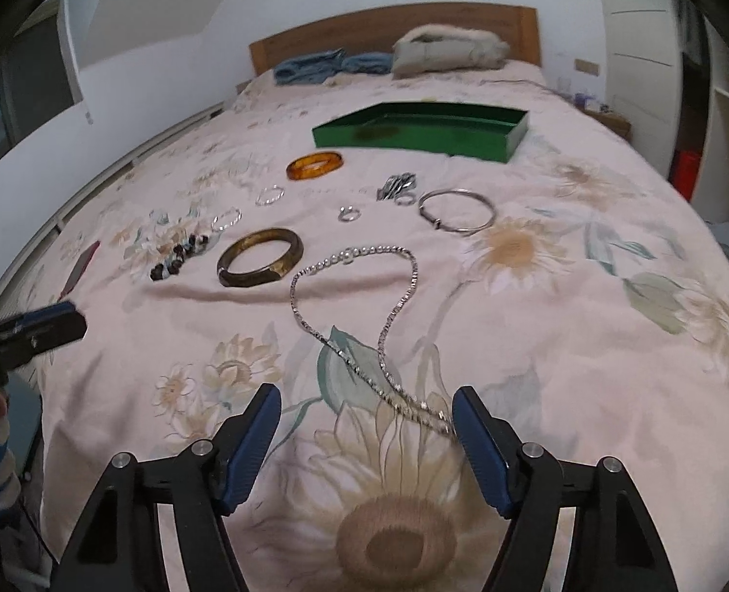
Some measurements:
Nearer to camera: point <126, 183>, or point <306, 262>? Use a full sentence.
In the comparison between point <126, 183> and point <306, 262>, the closer to the camera is point <306, 262>.
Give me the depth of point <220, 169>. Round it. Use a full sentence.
The camera sees point <220, 169> at a depth of 47 cm.
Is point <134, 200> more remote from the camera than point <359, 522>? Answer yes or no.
yes
